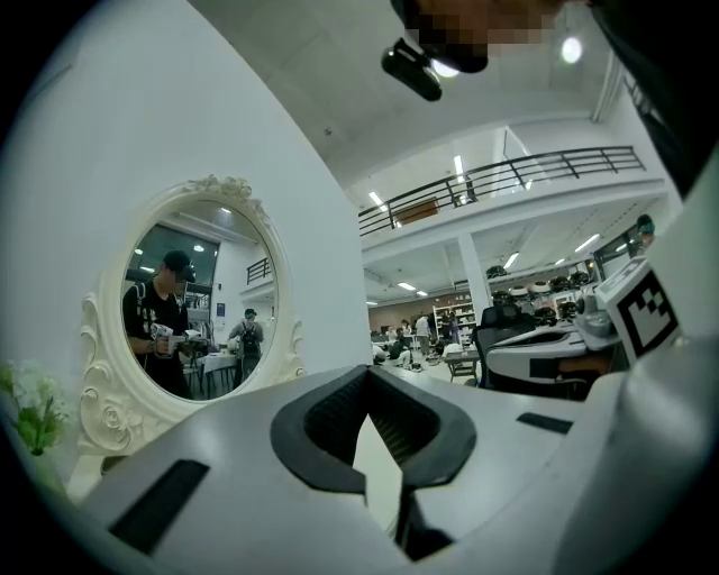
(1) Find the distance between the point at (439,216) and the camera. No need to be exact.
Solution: The picture puts the point at (439,216) at a depth of 8ft.
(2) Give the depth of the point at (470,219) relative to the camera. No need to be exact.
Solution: Looking through the camera, the point at (470,219) is about 8ft away.
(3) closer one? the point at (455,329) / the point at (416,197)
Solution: The nearer to the camera, of the point at (455,329) and the point at (416,197), is the point at (416,197).
